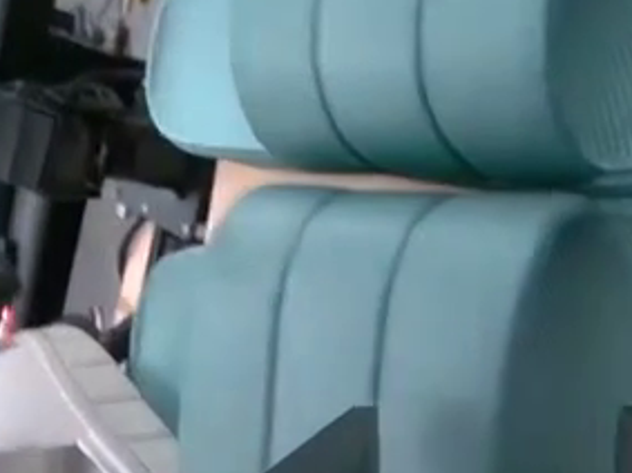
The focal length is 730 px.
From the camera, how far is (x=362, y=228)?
135 mm

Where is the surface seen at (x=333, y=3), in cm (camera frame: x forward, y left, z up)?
(14.6, -0.4, 4.5)

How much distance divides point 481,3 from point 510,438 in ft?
0.235

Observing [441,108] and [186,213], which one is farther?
[186,213]

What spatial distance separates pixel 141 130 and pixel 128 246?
0.210 metres

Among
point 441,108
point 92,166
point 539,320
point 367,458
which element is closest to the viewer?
point 367,458

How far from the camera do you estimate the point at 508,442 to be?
0.109 meters

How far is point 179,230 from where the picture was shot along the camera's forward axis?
0.680 m

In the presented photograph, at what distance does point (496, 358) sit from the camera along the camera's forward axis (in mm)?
109

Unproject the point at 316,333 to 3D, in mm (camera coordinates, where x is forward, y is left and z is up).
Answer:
(137, 0, -18)

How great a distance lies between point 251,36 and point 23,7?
0.804 metres

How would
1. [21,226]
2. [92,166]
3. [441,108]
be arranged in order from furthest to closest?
[21,226] > [92,166] > [441,108]

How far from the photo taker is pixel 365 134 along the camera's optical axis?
14.7cm

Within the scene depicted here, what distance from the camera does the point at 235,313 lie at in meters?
0.153

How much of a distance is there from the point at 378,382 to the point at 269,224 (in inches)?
1.72

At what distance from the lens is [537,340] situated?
4.30 inches

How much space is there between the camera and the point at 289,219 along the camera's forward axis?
149 mm

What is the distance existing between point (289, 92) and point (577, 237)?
72 mm

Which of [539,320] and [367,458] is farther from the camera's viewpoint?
[539,320]

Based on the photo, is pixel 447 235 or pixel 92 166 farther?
pixel 92 166

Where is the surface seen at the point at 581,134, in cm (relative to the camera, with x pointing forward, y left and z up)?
(11.5, -4.4, 1.7)

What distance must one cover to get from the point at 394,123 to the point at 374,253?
26 mm

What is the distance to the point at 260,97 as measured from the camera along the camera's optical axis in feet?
0.541
